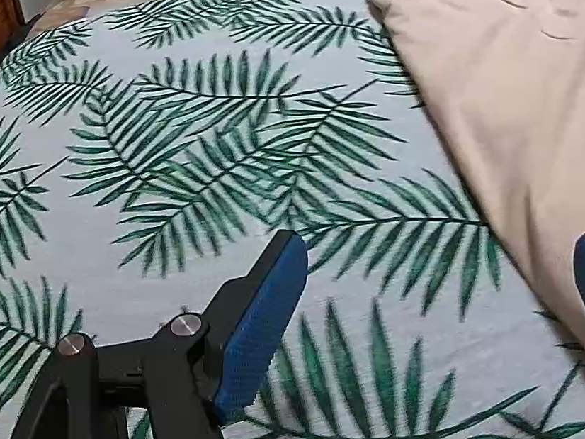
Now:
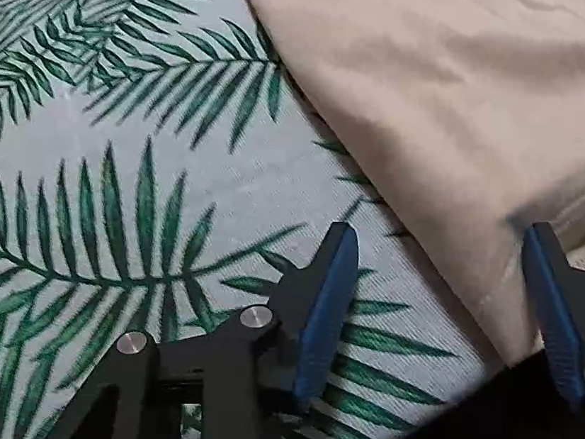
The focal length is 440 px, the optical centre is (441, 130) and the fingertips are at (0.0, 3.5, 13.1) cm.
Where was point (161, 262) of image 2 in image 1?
[406, 423]
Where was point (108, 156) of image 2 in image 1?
[330, 314]
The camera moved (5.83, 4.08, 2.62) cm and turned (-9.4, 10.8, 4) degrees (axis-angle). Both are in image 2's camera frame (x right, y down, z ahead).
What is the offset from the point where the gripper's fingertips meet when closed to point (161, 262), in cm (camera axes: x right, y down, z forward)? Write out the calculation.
Same point in image 1: (406, 423)
Lens distortion: too large to triangulate
Depth ~ 11.6 cm
Right of the camera ~ -9.0 cm
Down from the camera ~ 4.3 cm
From the fingertips = (right, down, depth) - fingertips = (-9.0, 4.3, 11.6) - (0.0, 3.5, 13.1) = (-9.0, 0.8, -1.5) cm
Between the fingers? no
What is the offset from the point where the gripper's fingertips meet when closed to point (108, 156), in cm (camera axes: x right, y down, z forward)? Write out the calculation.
Same point in image 1: (330, 314)
Lens distortion: too large to triangulate
Depth ~ 13.3 cm
Right of the camera ~ -12.8 cm
Down from the camera ~ 1.0 cm
From the fingertips = (right, down, depth) - fingertips = (-12.8, 1.0, 13.3) - (0.0, 3.5, 13.1) = (-12.8, -2.5, 0.2) cm
Between the fingers? no
